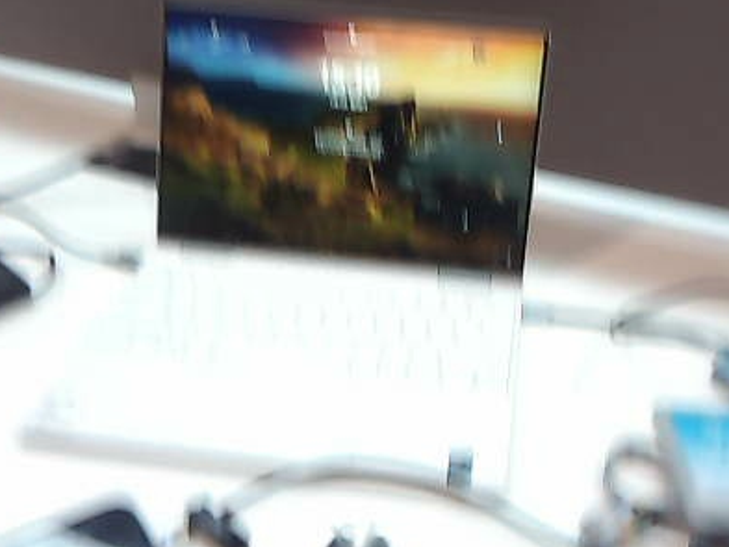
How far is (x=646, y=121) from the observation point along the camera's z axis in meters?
0.682

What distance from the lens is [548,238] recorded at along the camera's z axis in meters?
0.716

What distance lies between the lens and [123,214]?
758 mm

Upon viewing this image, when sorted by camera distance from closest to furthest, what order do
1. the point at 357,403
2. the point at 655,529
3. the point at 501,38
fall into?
the point at 655,529
the point at 357,403
the point at 501,38

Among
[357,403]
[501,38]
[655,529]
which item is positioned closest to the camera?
[655,529]

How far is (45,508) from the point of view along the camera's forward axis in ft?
1.623

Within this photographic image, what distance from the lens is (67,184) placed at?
0.798m

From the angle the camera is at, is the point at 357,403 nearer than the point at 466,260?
Yes

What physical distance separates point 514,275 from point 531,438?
0.158 metres

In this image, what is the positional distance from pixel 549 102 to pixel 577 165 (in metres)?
0.063

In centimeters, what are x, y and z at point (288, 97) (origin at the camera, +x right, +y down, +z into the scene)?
(-5.9, -13.6, 65.2)

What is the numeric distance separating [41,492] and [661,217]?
1.766ft

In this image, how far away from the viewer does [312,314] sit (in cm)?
62.3

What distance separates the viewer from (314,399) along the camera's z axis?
1.807 feet

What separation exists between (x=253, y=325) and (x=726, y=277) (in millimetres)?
378

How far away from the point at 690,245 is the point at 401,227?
256mm

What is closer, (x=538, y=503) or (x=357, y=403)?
(x=538, y=503)

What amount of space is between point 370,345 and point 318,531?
0.150 meters

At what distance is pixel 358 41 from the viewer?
631 millimetres

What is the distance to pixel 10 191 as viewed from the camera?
78.7cm

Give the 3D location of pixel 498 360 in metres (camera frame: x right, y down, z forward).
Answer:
(0.092, 0.060, 0.577)

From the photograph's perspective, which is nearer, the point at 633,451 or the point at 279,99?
the point at 633,451

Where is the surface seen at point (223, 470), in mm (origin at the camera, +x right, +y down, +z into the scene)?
(-82, 115, 513)
